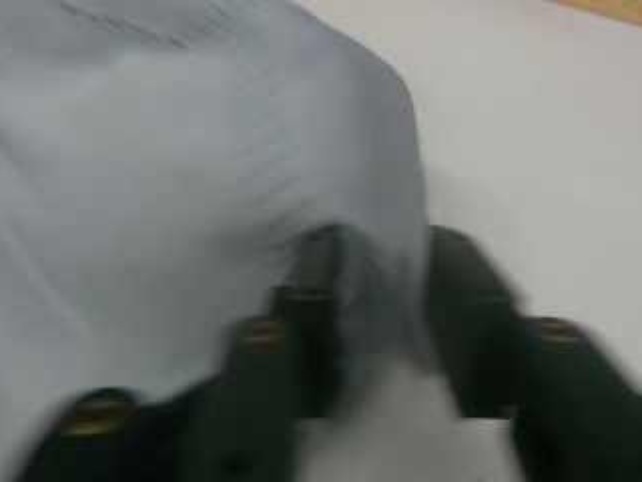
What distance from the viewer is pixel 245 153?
0.322ft

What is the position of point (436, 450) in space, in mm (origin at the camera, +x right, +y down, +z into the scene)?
(41, 74, 152)

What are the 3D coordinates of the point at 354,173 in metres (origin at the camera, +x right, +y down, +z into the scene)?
(0.007, -0.015, 0.095)

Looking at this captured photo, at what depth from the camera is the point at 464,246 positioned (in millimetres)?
90

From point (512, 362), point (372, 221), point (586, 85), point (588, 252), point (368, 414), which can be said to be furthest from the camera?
point (586, 85)

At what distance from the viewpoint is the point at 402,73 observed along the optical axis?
26.7 cm

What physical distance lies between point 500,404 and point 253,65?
0.09m

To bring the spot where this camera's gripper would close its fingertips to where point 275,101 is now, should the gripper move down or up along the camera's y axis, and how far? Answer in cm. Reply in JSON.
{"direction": "up", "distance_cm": 3.9}

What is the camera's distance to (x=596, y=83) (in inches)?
10.52

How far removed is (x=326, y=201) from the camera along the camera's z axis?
0.09 m

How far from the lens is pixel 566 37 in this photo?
0.29 meters

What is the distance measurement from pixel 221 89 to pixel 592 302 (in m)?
0.17

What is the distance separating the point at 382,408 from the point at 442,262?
0.09 m

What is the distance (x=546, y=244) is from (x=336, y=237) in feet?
0.49

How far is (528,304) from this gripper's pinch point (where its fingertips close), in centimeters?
10.5

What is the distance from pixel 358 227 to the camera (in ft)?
0.31

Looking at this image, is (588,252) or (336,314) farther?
(588,252)

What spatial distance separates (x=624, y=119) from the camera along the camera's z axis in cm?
24.9

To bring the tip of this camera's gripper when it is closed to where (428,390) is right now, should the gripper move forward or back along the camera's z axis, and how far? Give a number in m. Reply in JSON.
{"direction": "forward", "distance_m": 0.051}

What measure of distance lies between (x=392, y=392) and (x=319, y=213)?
97mm

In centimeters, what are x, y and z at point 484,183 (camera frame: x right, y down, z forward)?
(8.4, -2.9, 22.0)

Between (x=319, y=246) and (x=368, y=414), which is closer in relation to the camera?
(x=319, y=246)

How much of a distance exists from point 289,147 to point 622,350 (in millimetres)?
164

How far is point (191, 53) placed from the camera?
100mm

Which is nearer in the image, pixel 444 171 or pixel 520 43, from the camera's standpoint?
pixel 444 171

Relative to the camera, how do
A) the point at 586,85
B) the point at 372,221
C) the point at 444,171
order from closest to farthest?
1. the point at 372,221
2. the point at 444,171
3. the point at 586,85

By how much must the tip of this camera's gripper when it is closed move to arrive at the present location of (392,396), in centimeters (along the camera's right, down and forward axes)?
(1.3, 5.0, 5.0)
